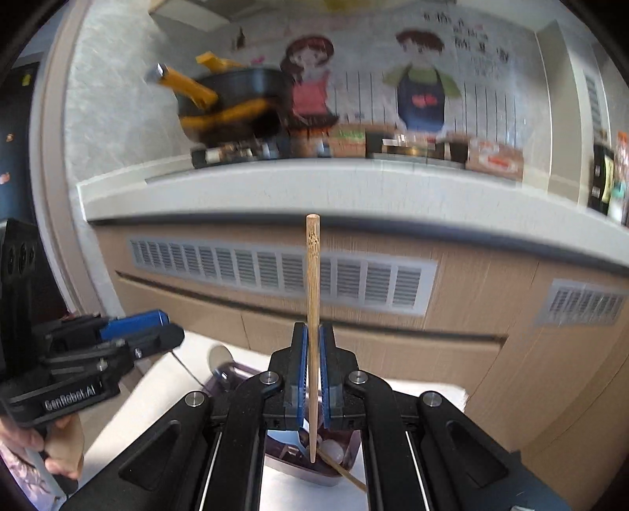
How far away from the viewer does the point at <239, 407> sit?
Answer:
~0.063 meters
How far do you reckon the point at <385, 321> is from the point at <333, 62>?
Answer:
~0.822 meters
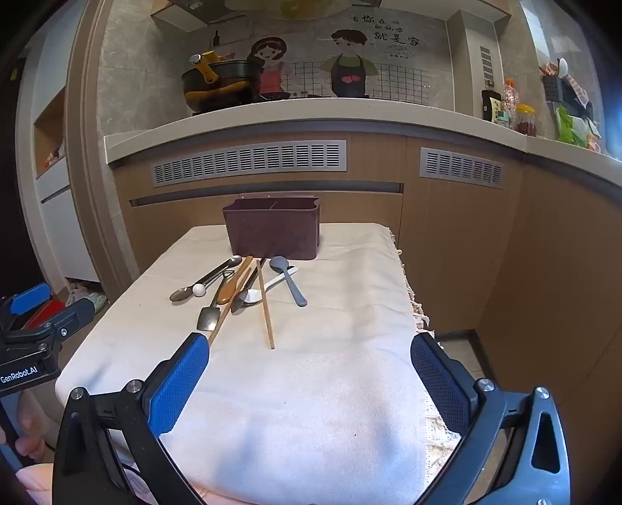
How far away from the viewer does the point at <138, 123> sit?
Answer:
~0.661 meters
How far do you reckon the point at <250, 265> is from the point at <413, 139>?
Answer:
~0.493 meters
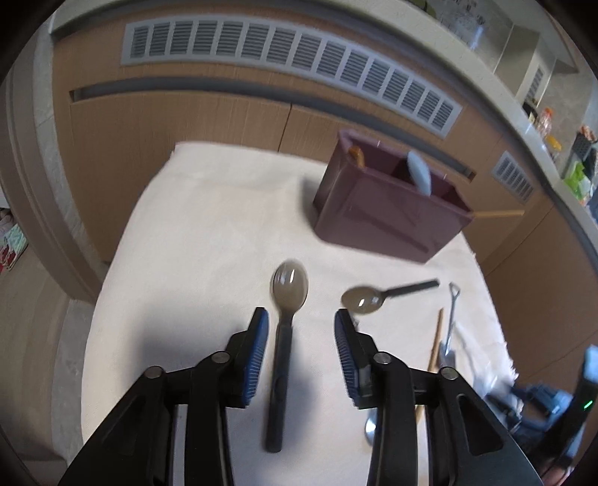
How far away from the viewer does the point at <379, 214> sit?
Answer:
~0.223 meters
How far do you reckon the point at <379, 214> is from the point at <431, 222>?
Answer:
~0.069 meters
